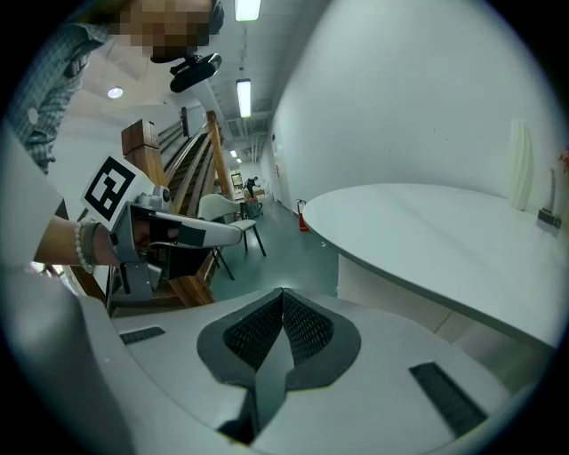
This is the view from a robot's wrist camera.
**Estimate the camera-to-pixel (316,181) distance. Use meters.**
I'd estimate 1.5m.

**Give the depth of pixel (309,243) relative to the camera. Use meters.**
1.6m, roughly.

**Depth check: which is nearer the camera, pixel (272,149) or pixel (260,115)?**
The closer one is pixel (260,115).

